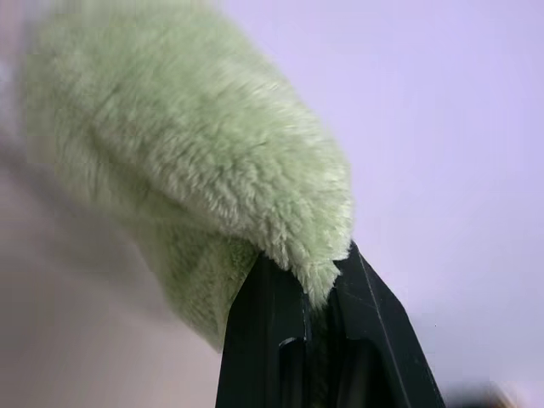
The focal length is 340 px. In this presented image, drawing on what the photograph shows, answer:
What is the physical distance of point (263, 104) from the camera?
74 millimetres

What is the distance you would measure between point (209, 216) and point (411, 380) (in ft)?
0.158

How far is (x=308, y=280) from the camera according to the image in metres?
0.066

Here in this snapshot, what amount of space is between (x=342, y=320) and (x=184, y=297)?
0.199 feet

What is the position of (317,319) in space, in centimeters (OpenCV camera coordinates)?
(0.9, 2.3, 6.6)

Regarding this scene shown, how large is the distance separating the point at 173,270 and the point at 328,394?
6.2cm

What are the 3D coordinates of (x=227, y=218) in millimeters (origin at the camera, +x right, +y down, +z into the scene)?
(-9, 3, 68)

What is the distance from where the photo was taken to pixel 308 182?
68 mm

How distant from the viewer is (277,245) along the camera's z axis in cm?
6.6

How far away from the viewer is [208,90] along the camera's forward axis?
7.2 cm

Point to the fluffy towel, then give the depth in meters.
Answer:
(188, 170), 0.068 meters

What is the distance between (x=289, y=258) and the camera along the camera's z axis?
6.6cm

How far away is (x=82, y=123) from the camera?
0.248 feet

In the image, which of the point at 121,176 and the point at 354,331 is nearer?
the point at 354,331

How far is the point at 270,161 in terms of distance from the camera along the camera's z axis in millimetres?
67
